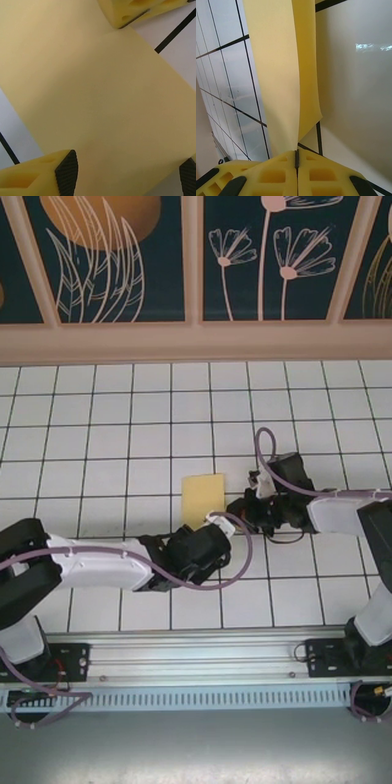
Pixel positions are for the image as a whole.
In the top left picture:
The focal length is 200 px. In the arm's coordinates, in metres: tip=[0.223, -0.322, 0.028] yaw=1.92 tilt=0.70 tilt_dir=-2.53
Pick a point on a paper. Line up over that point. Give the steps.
Paper: at (96, 91)
Going straight down, the gripper lands at: (135, 154)
Gap right in the picture ≈ -0.024 m
Gap up in the picture ≈ 0.036 m
Picture right, in the arm's axes = (cos(yaw), sin(yaw)) = (cos(1.92), sin(1.92)) = (-0.342, 0.940)
Picture up, in the arm's axes = (-sin(yaw), cos(yaw)) = (-0.940, -0.342)
Move = gap right · picture right + gap up · picture up = -0.024 · (-0.342, 0.940) + 0.036 · (-0.940, -0.342) = (-0.026, -0.035) m
New position = tip + move = (0.223, -0.322) + (-0.026, -0.035) = (0.197, -0.357) m
Length of the move = √((-0.026)² + (-0.035)²) = 0.044 m
Already lined up (within 0.02 m)? 0.044 ≥ 0.02, so no
